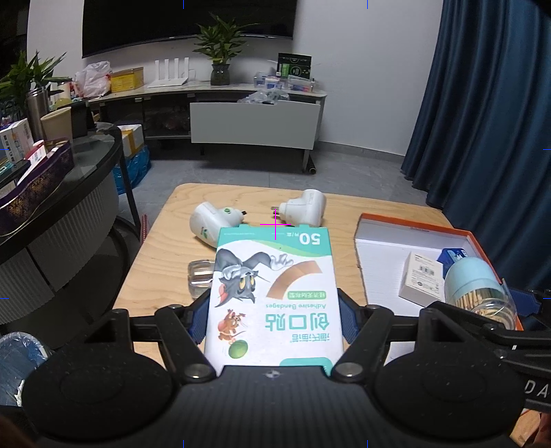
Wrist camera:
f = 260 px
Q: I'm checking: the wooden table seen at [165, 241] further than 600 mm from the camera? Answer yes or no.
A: no
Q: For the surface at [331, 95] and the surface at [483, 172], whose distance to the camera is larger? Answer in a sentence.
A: The surface at [331, 95] lies farther out.
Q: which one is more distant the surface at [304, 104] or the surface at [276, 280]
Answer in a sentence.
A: The surface at [304, 104] is farther.
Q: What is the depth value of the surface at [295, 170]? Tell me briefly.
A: 1406 mm, roughly.
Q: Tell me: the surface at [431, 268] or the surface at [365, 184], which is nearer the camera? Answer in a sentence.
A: The surface at [431, 268] sits closer.
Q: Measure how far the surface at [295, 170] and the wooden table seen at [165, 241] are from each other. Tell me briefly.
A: ~1149 mm
